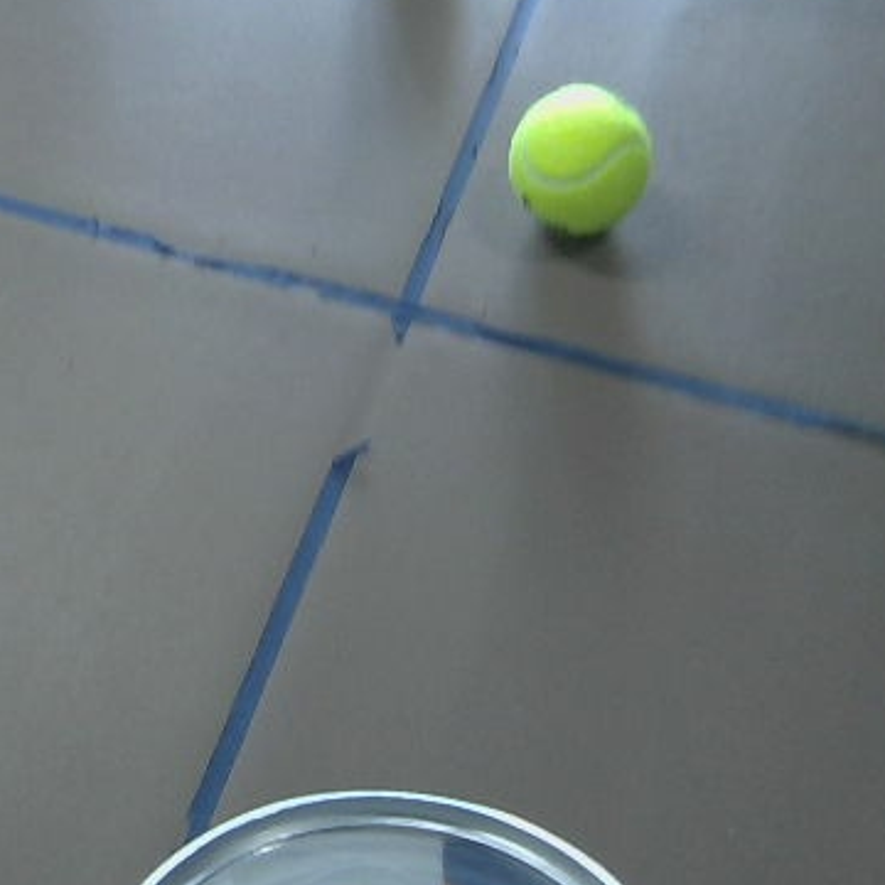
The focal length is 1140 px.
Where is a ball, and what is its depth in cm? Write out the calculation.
Pixel: (578, 148)
Opposite edges: (530, 108), (631, 209)
Span in pixels = √((631 − 530)² + (209 − 108)²) = 143 px
True span ≈ 7.0 cm
Distance = focal length × true span / span in pixels = 1140 × 7.0 / 143 = 55.8 cm
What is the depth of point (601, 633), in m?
0.477
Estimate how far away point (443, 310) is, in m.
0.573
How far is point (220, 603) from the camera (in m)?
0.500
